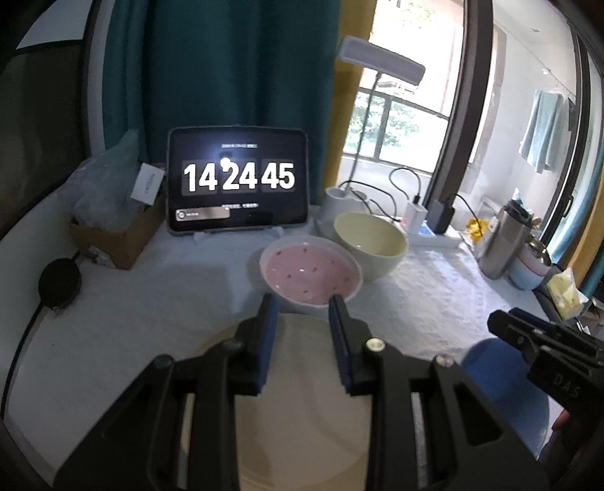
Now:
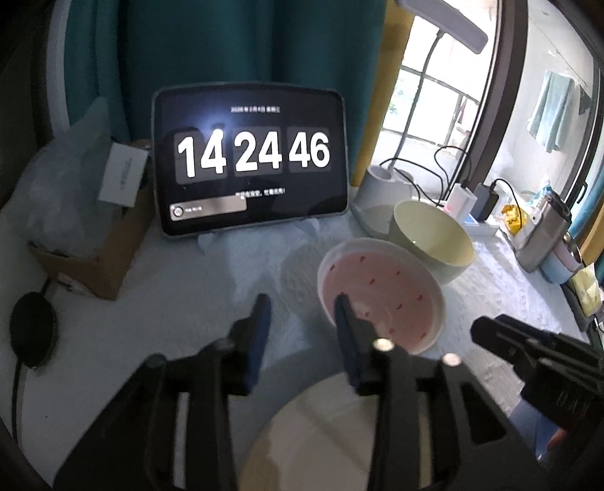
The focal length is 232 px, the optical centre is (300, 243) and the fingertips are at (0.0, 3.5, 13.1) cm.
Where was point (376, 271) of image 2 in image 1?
[316, 261]
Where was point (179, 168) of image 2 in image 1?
[184, 184]
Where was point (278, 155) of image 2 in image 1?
[254, 179]
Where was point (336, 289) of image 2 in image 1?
[284, 271]
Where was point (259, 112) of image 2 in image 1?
[242, 147]
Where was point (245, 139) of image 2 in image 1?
[231, 167]
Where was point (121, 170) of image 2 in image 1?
[146, 181]
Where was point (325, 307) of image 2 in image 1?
[269, 283]
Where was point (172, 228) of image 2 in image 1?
[176, 226]
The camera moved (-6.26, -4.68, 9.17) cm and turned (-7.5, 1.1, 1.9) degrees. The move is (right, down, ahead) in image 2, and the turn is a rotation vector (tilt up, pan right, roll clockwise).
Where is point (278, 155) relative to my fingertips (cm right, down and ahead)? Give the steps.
In image 1: (254, 179)
Lens distortion: small
With the camera's turn undone = (254, 179) rotated by (7.5, -1.1, -1.9) degrees = (244, 146)
Shift in x = 244 − 278 = -34 px
Pixels from centre = 244 − 300 = -56 px
Depth = (focal length × move right − pixels from centre × move ahead) ÷ shift = (232 × (-6.26) − (-56) × 9.17) ÷ (-34) = (-1452.32 − (-513.52)) ÷ (-34) = -938.8 ÷ (-34) = 27.6 cm
Right of the camera ≈ -2.8 cm
Down from the camera ≈ -11.0 cm
Offset = (right, down, depth) − fingertips = (-2.8, -11.0, 27.6) − (0.0, 3.5, 13.1) = (-2.8, -14.5, 14.5) cm
Between the fingers? no
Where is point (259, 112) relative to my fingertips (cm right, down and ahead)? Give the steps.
In image 1: (242, 147)
Lens distortion: too large to triangulate
Estimated depth ≈ 24.3 cm
Right of the camera ≈ -4.9 cm
Down from the camera ≈ -15.7 cm
Offset = (right, down, depth) − fingertips = (-4.9, -15.7, 24.3) − (0.0, 3.5, 13.1) = (-4.9, -19.2, 11.2) cm
Between the fingers? no
